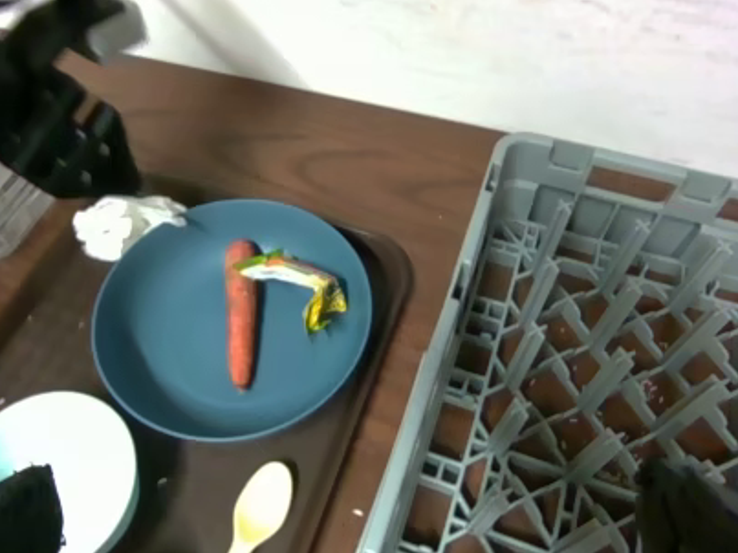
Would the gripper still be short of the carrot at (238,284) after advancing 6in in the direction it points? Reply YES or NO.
YES
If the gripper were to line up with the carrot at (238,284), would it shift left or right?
left
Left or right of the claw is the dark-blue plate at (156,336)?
left
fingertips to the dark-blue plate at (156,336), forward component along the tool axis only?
337mm
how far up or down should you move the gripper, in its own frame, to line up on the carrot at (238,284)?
111mm down
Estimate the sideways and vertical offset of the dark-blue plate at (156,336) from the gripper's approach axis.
143mm to the left, 149mm down
